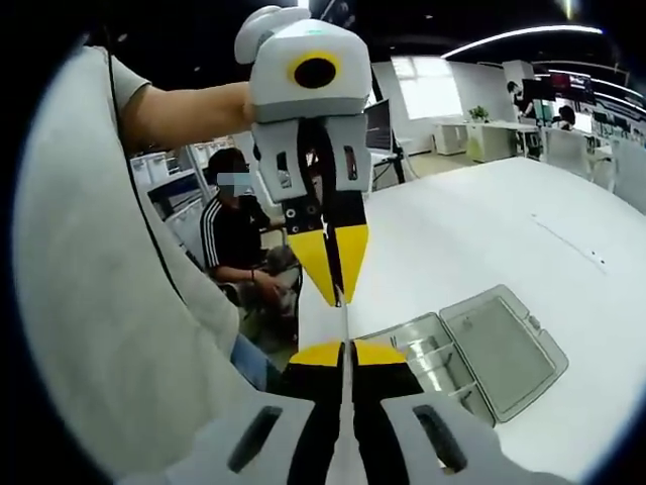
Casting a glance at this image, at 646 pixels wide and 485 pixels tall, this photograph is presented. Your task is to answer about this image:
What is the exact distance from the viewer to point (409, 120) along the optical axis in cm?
383.6

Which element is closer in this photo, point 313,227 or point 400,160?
point 313,227

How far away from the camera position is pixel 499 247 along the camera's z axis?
0.339 m

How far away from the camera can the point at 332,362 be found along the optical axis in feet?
0.269

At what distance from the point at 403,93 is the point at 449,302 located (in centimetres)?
479.0

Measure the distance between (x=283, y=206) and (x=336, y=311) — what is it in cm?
25.8

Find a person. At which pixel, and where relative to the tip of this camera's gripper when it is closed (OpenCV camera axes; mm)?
(237, 243), offset (-567, -74, 951)

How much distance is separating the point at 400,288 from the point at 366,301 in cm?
6.1

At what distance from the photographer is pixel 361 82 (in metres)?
0.100

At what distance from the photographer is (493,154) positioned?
2.822 m

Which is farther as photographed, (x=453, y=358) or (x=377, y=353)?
(x=453, y=358)

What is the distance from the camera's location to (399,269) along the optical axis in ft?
1.279

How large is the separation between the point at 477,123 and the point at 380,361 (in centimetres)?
414.9

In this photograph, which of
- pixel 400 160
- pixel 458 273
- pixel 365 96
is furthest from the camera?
pixel 400 160

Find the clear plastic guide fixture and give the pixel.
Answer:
[464,353]

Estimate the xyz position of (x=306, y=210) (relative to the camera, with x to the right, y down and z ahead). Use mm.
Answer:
(-19, -21, 123)

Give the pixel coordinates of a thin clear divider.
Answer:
[346, 321]

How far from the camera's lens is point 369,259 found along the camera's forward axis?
1.454 feet

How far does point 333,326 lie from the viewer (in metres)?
0.318

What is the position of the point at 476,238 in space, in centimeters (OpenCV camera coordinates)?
(29.1, -1.6, 38.4)
